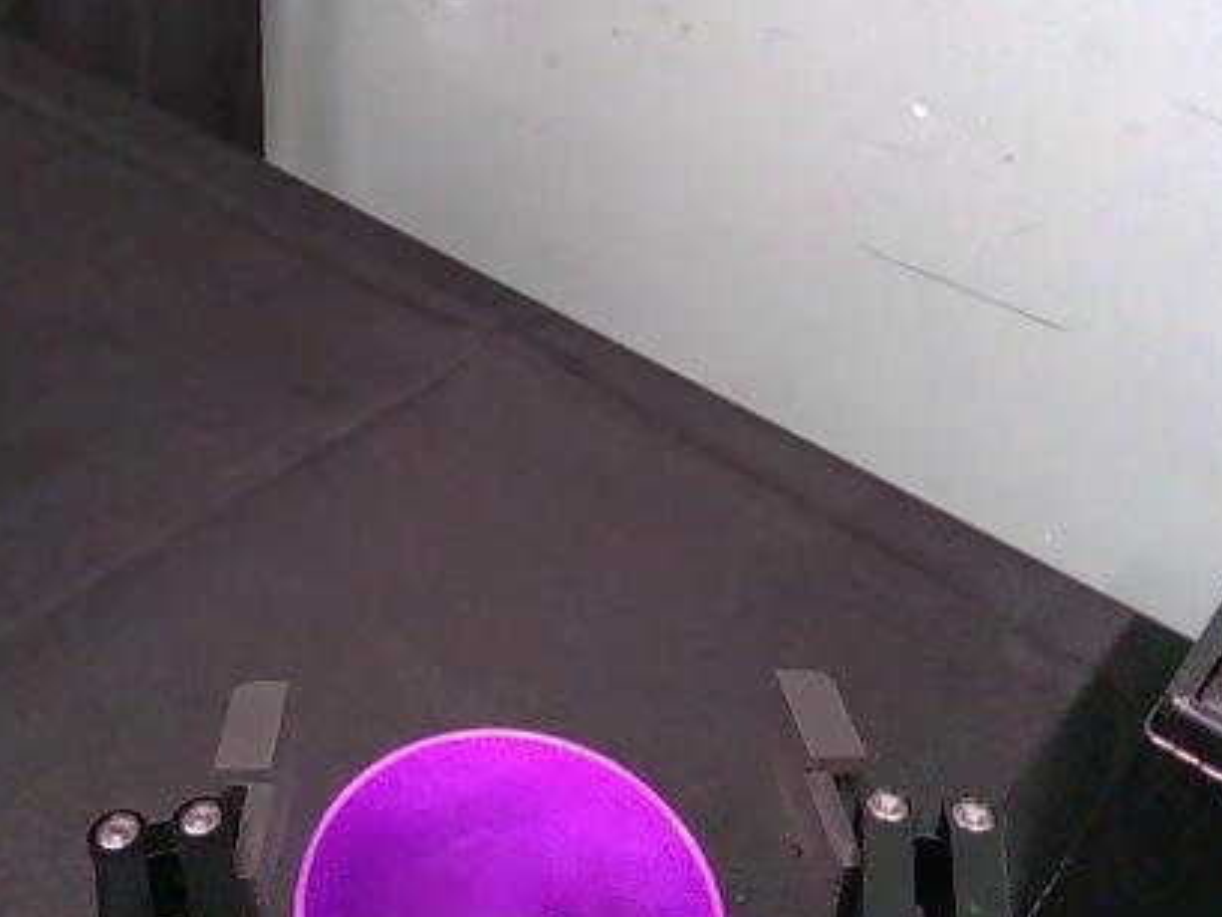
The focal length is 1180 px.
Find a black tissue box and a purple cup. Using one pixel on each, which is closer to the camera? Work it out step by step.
Black tissue box: pixel (1217, 912), depth ≈ 23.7 cm
Purple cup: pixel (488, 840), depth ≈ 20.7 cm
Comparison: 20.7 < 23.7
Closer: purple cup
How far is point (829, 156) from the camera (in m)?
0.689
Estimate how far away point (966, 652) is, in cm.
36.4
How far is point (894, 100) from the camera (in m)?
0.647
